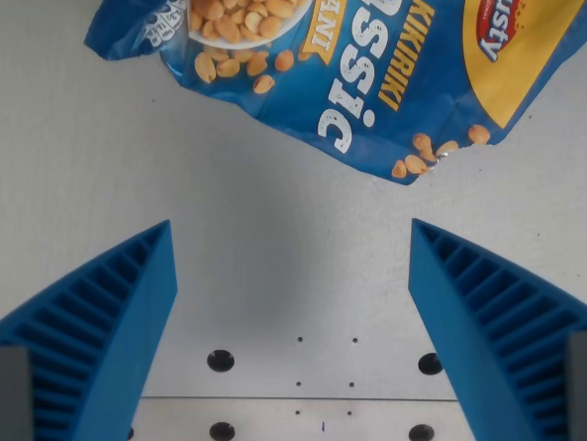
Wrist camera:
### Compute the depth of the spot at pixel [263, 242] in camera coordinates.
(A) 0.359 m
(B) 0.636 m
A

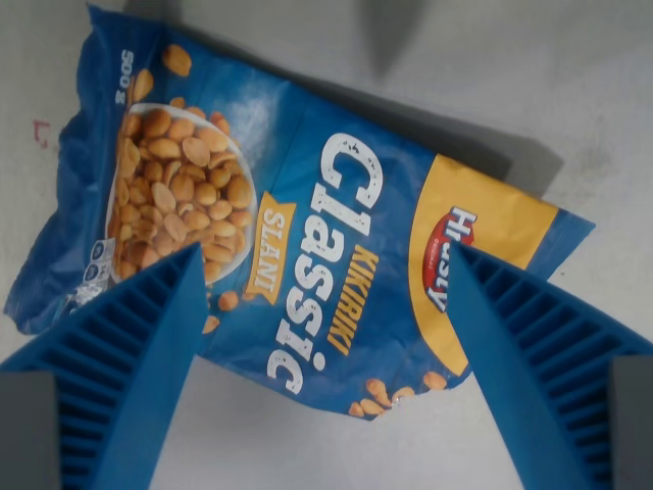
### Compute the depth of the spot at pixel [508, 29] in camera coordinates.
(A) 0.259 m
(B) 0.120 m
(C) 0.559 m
A

